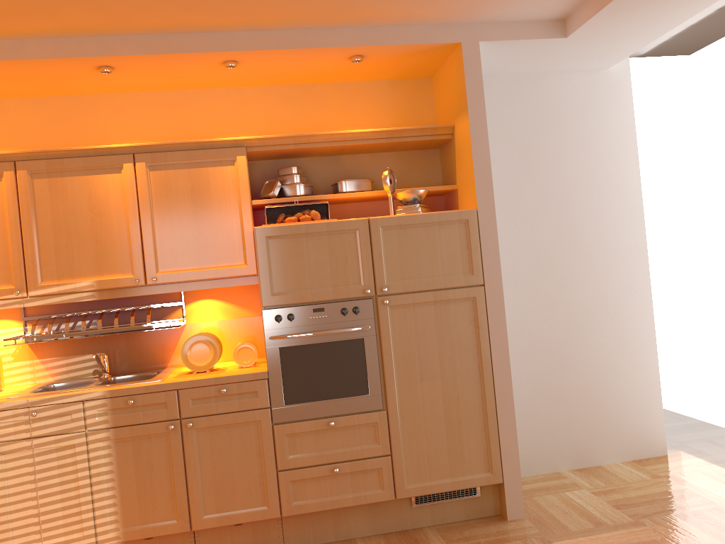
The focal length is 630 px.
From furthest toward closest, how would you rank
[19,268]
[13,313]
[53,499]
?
[13,313], [19,268], [53,499]

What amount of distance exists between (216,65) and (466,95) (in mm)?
1361

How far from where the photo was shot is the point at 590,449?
13.5ft

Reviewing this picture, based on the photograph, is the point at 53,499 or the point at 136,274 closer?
the point at 53,499

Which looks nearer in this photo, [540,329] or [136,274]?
[136,274]

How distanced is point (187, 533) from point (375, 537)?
98cm

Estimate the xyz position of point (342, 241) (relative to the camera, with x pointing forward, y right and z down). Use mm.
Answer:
(3289, -106, -161)

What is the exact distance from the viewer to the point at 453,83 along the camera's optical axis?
3593 mm

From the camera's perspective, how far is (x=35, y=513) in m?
3.04

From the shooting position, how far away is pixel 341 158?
389cm

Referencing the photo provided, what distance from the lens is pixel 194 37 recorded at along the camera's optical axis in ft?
10.4

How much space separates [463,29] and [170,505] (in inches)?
115

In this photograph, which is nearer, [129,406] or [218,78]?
[129,406]

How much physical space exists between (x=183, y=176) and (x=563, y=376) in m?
2.67

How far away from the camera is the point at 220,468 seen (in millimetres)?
3176

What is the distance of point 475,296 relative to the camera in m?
3.39

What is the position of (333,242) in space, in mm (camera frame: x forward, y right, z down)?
(3282, -154, -154)

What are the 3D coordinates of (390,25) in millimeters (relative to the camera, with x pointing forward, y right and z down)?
(3332, 148, -1306)

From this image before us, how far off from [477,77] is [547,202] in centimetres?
109

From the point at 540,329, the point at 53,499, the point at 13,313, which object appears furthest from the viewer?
the point at 540,329

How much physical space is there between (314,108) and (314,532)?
245 cm

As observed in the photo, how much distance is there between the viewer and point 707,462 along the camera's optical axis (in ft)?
13.1

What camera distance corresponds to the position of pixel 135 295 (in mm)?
3403
